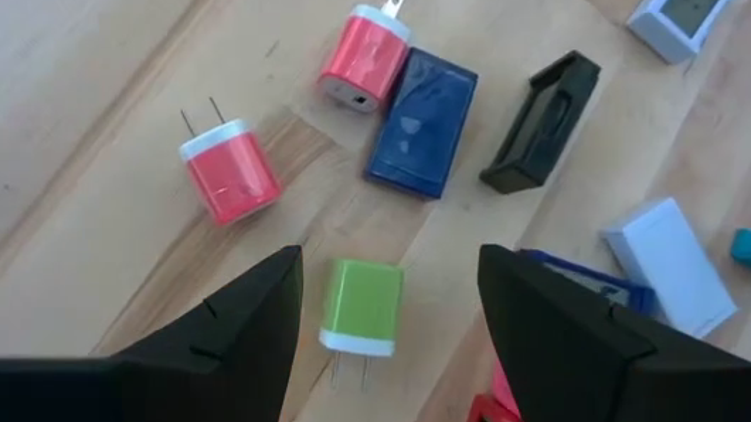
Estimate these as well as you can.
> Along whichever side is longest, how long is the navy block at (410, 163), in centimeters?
Approximately 6.0 cm.
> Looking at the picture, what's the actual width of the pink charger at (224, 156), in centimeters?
Approximately 2.8 cm.
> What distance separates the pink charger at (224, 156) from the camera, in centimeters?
Approximately 17.1 cm.
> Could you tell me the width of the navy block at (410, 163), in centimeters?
Approximately 3.2 cm.
